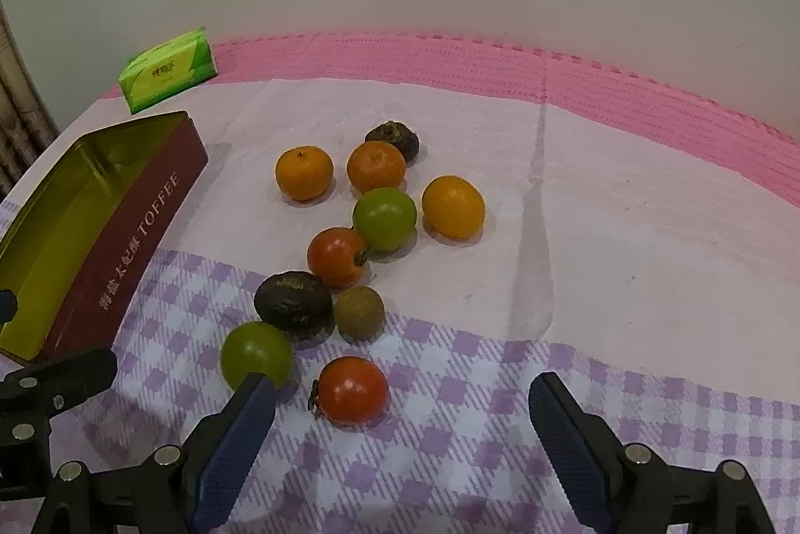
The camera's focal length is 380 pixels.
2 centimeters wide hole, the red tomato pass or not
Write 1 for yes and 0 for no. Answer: 0
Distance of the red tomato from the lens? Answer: ~15.1 centimeters
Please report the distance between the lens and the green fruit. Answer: ~15.4 centimeters
